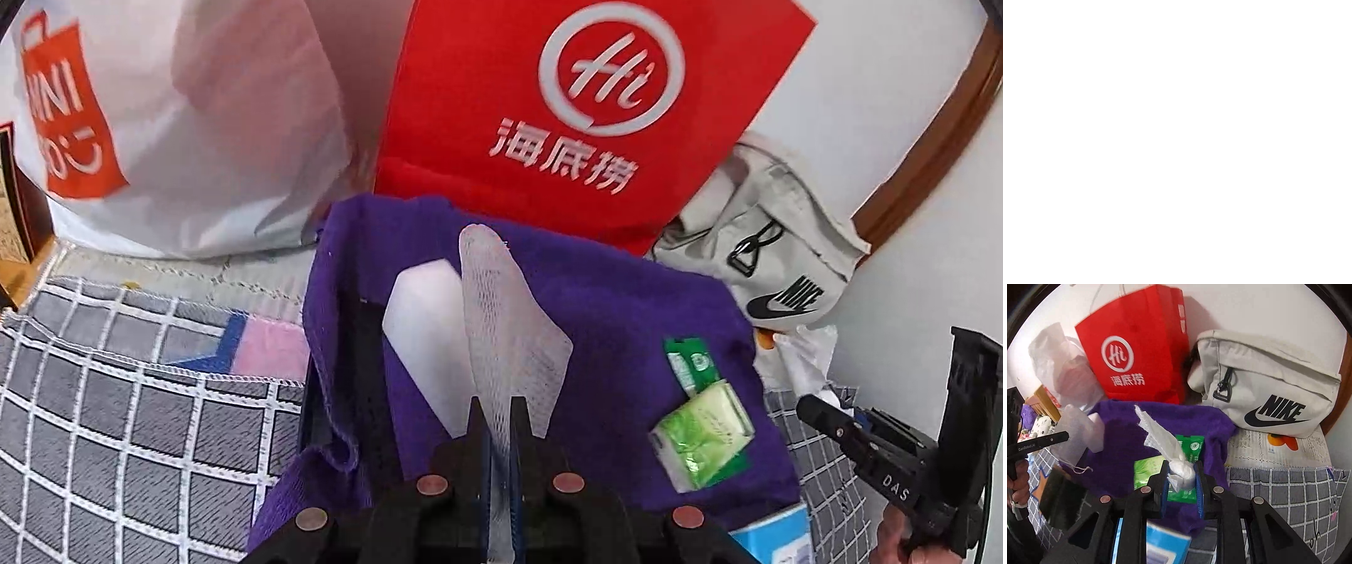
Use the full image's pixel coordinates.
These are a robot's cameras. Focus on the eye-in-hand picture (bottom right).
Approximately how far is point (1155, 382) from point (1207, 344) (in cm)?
12.6

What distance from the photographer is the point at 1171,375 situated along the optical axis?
235mm

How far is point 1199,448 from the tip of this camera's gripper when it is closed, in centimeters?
10.4

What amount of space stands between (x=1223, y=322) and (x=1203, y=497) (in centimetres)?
32.4

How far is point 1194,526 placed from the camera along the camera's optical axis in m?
0.120

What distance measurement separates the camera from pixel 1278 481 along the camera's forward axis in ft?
0.574

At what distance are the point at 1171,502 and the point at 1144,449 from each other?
0.115m

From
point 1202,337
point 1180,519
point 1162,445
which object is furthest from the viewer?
point 1202,337

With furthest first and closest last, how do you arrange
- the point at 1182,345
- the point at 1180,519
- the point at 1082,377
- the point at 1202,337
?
the point at 1082,377, the point at 1182,345, the point at 1202,337, the point at 1180,519

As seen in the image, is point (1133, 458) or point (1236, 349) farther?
point (1133, 458)

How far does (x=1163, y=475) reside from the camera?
3.64 inches

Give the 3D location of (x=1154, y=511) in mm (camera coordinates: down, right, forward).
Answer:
(44, -15, 62)

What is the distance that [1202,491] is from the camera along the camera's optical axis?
77 millimetres

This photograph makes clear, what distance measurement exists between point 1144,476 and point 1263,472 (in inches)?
7.68

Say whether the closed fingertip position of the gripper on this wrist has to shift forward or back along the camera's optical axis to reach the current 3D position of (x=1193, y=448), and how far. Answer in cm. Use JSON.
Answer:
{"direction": "forward", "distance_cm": 10.4}

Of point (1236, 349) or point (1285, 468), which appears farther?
point (1285, 468)

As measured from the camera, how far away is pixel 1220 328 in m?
0.225

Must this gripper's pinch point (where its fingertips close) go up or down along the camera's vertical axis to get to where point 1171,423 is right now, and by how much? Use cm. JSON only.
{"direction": "up", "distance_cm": 5.1}

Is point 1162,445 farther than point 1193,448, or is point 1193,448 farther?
point 1193,448

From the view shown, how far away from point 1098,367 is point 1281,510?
47.4 centimetres

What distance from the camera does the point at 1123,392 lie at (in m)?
0.296

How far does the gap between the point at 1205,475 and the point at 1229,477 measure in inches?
4.84

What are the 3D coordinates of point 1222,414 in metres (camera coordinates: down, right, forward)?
(-0.029, 0.073, 0.230)

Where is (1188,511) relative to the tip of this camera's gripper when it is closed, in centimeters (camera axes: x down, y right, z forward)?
(7.6, 0.7, 3.1)

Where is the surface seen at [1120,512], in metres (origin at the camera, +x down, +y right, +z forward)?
(0.047, -0.035, 0.060)

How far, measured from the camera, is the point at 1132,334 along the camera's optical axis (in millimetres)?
175

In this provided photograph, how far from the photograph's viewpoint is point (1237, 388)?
0.201m
